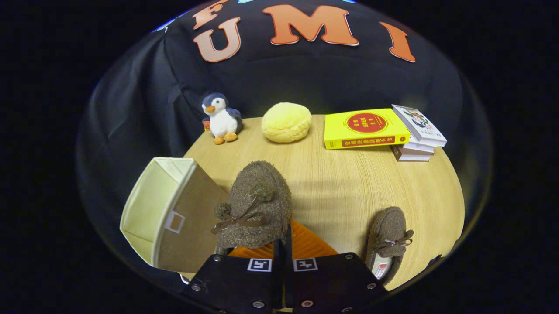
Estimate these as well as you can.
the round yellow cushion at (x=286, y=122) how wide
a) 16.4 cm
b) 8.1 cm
a)
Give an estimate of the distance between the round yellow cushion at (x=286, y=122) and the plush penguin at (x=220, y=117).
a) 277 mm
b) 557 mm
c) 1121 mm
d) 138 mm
a)
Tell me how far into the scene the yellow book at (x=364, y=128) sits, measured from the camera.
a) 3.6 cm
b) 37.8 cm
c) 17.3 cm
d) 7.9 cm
b)
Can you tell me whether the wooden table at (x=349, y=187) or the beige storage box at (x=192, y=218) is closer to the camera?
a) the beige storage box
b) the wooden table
a)
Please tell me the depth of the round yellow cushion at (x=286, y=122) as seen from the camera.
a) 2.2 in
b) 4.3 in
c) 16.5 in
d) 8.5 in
c)
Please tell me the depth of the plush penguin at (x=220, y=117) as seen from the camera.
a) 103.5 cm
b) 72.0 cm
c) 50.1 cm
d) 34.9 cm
c)
